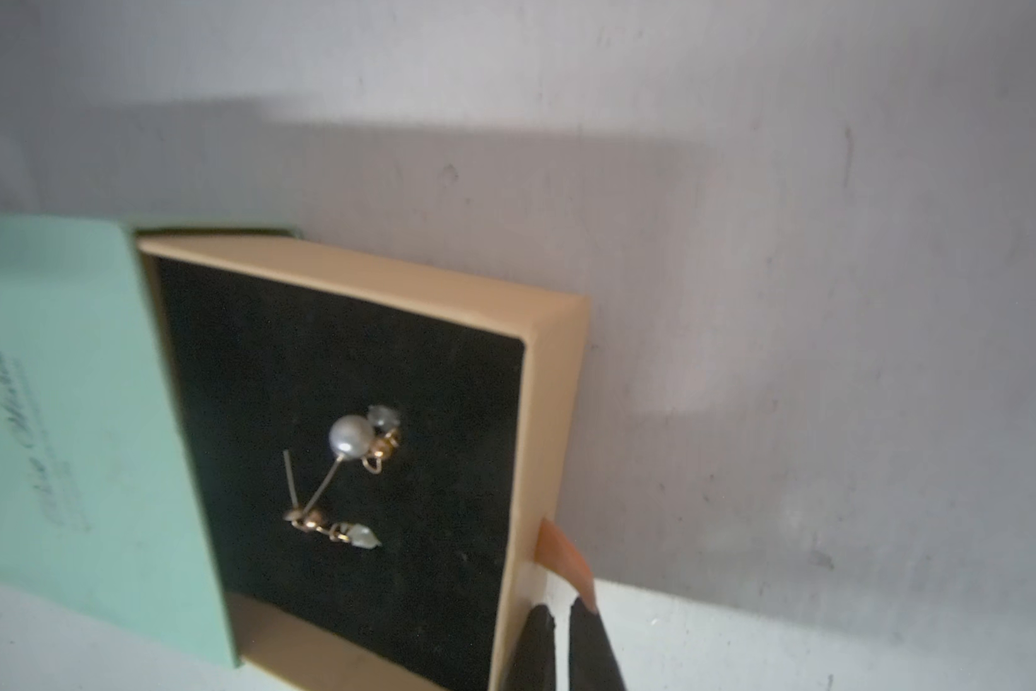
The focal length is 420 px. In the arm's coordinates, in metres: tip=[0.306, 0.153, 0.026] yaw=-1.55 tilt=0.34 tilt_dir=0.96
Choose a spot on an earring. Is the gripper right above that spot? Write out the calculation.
Earring: at (363, 439)
Where the gripper would land: (551, 578)
Offset right in the image ≈ -0.041 m
Offset up in the image ≈ 0.036 m
Image right, in the arm's axes = (cos(yaw), sin(yaw)) = (cos(-1.55), sin(-1.55)) = (0.021, -1.000)
Image up, in the arm's axes = (-sin(yaw), cos(yaw)) = (1.000, 0.021)
Move = offset right × image right + offset up × image up = -0.041 × (0.021, -1.000) + 0.036 × (1.000, 0.021) = (0.035, 0.042) m
New position = tip + move = (0.306, 0.153) + (0.035, 0.042) = (0.341, 0.195) m
Distance to move = √(0.035² + 0.042²) = 0.055 m
Lined up (within 0.02 m)? 0.055 ≥ 0.02, so no
